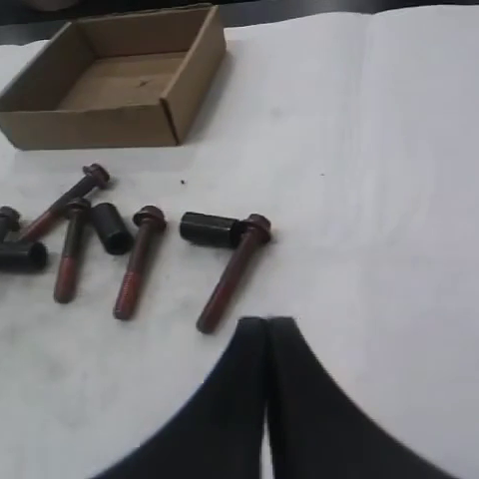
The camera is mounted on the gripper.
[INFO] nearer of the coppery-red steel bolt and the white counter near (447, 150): coppery-red steel bolt
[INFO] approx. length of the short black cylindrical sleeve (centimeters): 4
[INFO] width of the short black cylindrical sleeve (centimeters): 2
